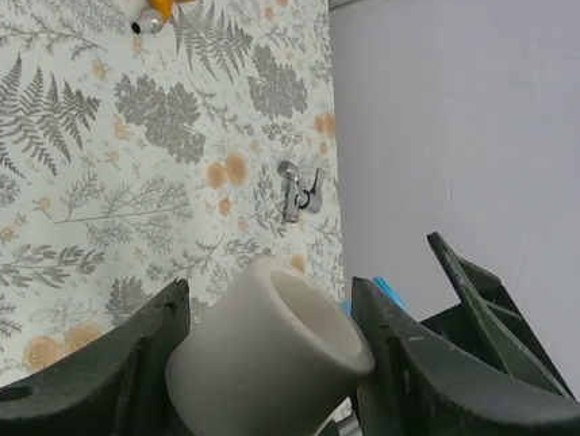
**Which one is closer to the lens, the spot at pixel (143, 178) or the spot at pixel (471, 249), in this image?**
The spot at pixel (143, 178) is nearer.

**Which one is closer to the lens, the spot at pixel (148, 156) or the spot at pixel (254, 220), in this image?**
The spot at pixel (148, 156) is nearer.

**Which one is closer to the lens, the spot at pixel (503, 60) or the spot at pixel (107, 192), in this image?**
The spot at pixel (107, 192) is nearer.

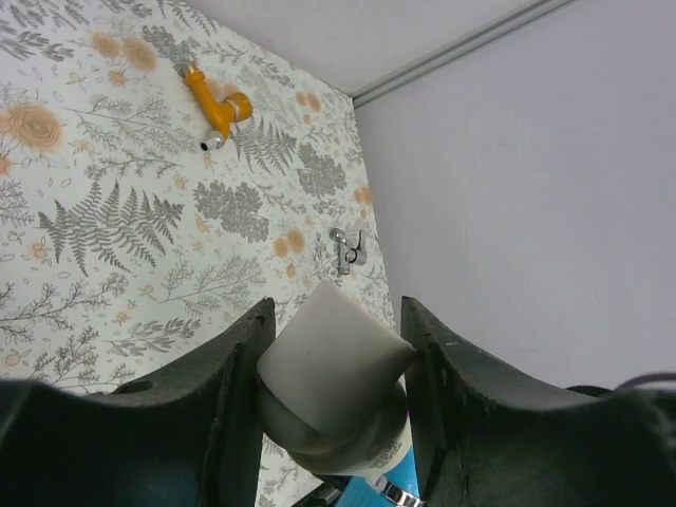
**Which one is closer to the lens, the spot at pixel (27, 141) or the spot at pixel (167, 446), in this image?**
The spot at pixel (167, 446) is nearer.

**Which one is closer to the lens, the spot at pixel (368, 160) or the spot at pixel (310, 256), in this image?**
The spot at pixel (310, 256) is nearer.

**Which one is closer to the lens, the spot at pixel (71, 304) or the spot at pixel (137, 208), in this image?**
The spot at pixel (71, 304) is nearer.

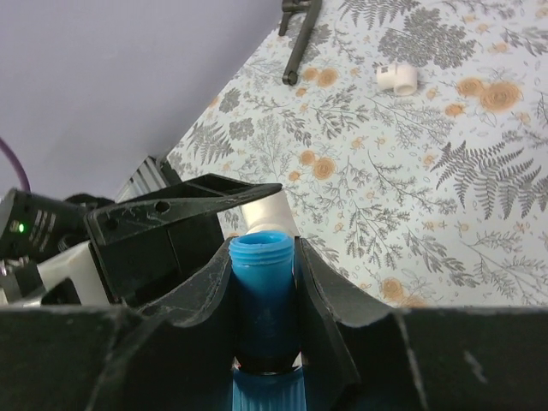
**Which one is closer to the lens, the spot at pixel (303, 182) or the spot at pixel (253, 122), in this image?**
The spot at pixel (303, 182) is nearer.

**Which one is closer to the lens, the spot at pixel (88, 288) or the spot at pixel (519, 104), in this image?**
The spot at pixel (88, 288) is nearer.

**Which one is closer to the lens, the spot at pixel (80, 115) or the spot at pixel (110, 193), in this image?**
The spot at pixel (80, 115) is nearer.

